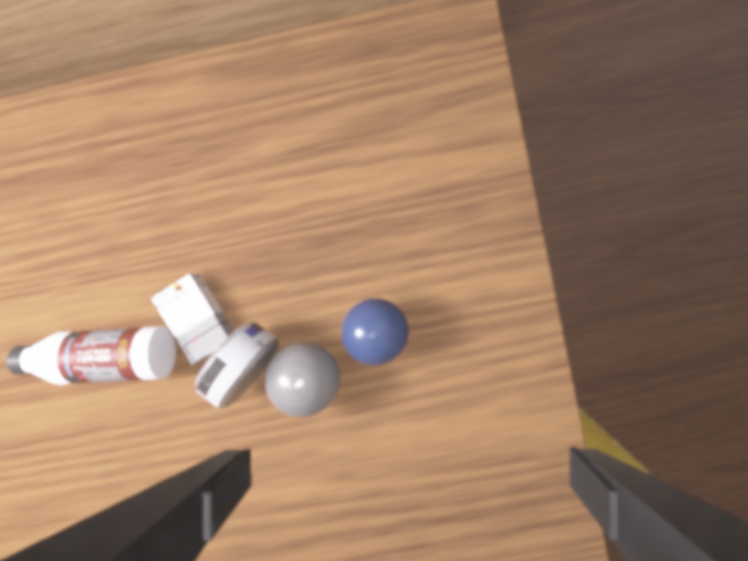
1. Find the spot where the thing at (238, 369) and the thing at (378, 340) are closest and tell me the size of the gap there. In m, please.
0.06
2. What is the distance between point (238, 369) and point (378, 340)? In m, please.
0.13
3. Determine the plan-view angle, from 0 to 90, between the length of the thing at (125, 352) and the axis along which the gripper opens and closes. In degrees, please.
3
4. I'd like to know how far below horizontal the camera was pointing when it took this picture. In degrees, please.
83
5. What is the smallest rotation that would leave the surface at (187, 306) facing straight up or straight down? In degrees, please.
0
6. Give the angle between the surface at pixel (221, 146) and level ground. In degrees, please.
0
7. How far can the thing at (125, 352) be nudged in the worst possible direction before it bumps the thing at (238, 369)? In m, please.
0.05
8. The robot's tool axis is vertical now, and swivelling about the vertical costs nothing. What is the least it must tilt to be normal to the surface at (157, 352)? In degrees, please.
90
